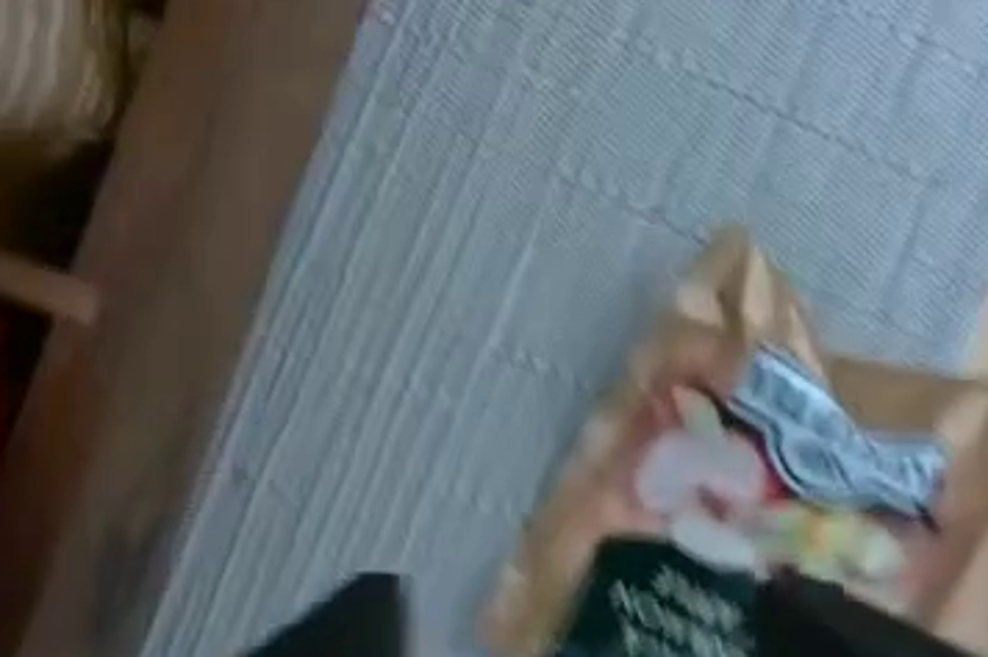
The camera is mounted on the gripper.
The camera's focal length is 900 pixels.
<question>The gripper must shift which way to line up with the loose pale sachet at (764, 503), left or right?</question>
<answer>I'd say right.</answer>
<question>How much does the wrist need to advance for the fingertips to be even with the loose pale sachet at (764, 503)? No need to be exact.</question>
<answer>0.04 metres ahead.</answer>
